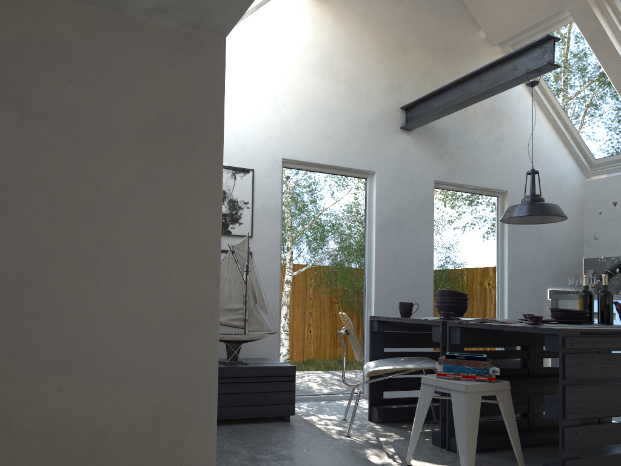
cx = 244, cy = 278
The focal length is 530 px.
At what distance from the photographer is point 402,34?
5.16 metres

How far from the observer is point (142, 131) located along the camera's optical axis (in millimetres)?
2359

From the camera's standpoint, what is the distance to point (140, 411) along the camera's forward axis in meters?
2.32

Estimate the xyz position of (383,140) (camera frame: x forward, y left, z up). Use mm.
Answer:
(5037, -1330, 1308)

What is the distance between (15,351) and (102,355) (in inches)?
13.5

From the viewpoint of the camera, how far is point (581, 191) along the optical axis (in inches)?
238

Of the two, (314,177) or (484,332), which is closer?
(484,332)

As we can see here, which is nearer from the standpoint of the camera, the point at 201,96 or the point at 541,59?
the point at 201,96

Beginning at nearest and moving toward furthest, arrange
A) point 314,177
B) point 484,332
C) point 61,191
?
point 61,191 < point 484,332 < point 314,177

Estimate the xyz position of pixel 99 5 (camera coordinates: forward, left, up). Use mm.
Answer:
(2283, 615, 1172)

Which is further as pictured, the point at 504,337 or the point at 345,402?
the point at 345,402

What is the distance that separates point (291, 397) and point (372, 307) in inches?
59.4

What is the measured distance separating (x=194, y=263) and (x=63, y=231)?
583 millimetres

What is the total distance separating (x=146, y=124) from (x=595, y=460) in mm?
2689

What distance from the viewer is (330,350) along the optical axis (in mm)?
4859

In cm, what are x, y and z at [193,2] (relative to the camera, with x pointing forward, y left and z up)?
(223, 20, 116)

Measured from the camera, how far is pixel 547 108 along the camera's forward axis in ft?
19.1

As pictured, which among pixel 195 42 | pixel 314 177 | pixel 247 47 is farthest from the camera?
pixel 314 177

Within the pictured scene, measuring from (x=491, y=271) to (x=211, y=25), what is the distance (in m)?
4.34

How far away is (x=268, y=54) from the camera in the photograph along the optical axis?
461 cm

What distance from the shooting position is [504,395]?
9.08 ft

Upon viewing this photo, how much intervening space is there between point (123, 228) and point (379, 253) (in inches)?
127

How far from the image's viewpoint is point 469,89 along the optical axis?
4.40m
